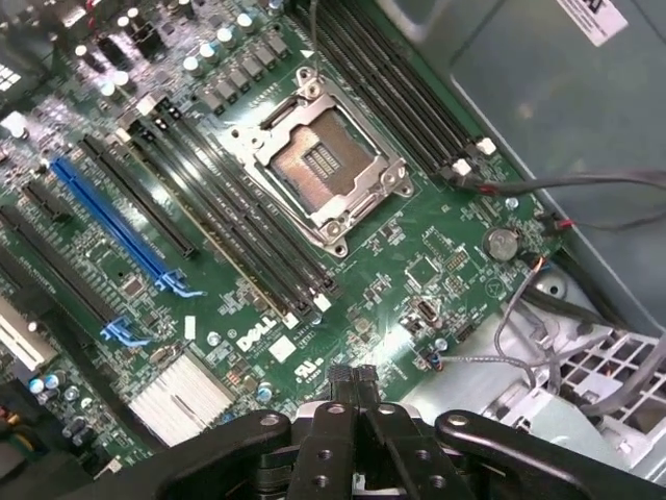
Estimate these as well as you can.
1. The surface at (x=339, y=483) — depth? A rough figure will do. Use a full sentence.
The estimated depth of the surface at (x=339, y=483) from the camera is 7 cm.
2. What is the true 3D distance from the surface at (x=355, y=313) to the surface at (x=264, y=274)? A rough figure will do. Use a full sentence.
The real-world distance between the surface at (x=355, y=313) and the surface at (x=264, y=274) is approximately 6 cm.
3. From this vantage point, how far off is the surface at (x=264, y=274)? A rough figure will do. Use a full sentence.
The surface at (x=264, y=274) lies at roughly 25 cm from the camera.
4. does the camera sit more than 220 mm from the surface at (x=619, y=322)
yes
